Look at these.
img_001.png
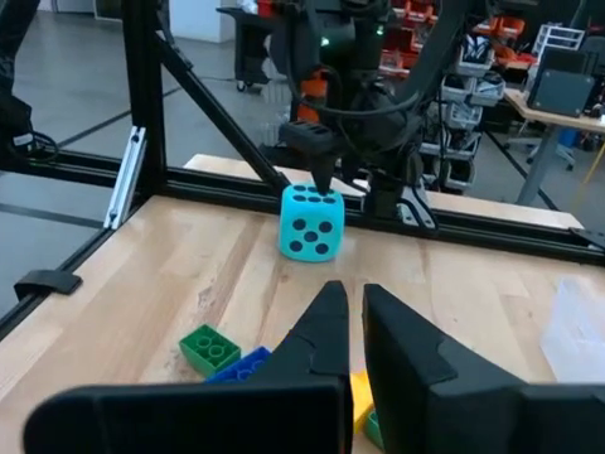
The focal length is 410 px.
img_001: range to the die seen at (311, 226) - 511 millimetres.
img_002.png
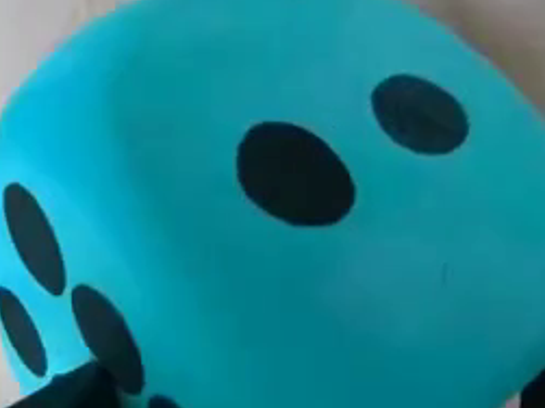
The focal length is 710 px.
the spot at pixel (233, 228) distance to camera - 81 millimetres.
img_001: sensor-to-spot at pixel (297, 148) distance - 433 millimetres.
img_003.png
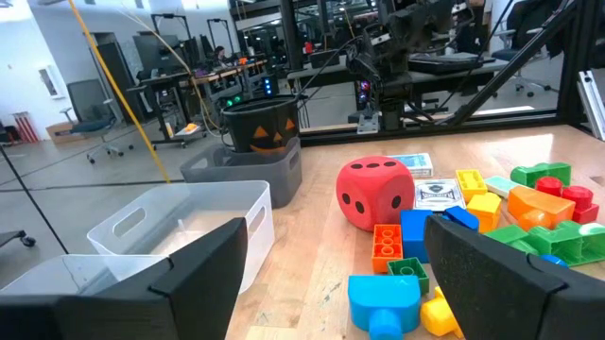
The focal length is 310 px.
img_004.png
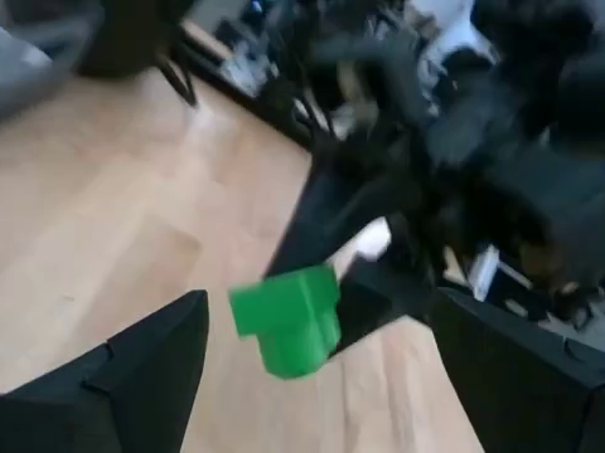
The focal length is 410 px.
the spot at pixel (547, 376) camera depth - 68 millimetres.
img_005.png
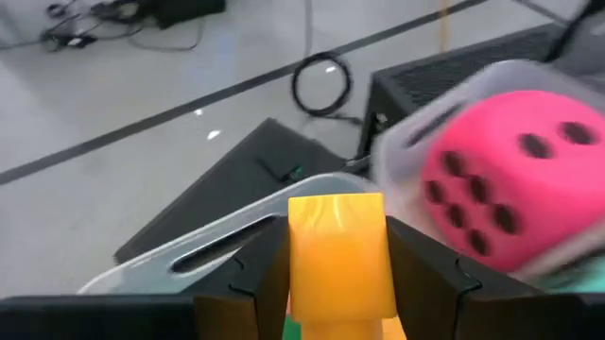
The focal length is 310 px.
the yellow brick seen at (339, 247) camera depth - 95 millimetres.
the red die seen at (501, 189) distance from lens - 147 millimetres.
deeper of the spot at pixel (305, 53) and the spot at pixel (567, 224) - The spot at pixel (305, 53).
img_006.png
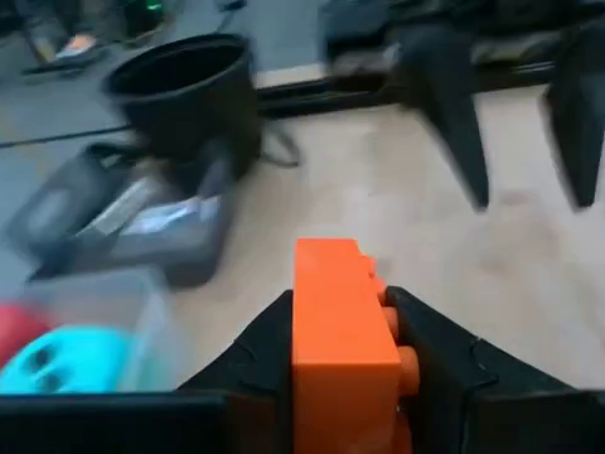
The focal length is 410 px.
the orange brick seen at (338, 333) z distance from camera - 77 millimetres.
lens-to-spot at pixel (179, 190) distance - 433 millimetres.
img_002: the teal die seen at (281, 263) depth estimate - 80 millimetres.
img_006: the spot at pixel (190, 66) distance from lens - 500 millimetres.
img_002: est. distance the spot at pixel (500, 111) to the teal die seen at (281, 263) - 40 millimetres.
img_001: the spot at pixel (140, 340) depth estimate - 397 millimetres.
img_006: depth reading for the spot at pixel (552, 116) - 199 millimetres.
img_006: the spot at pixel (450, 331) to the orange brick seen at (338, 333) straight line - 21 millimetres.
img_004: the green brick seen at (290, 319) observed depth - 152 millimetres.
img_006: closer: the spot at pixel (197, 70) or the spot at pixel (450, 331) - The spot at pixel (450, 331).
